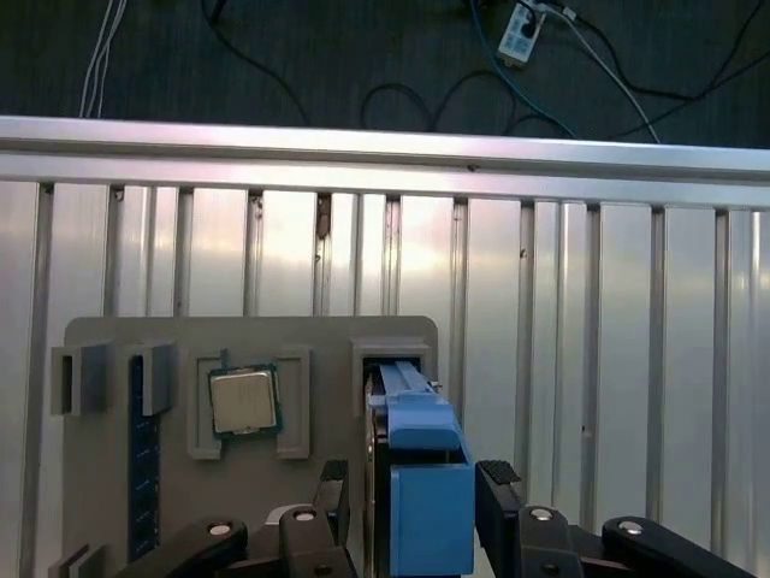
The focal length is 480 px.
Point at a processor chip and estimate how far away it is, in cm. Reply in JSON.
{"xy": [244, 403], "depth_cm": 25.0}
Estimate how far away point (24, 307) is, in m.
0.269
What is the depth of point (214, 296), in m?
0.272
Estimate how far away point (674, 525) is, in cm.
27.7
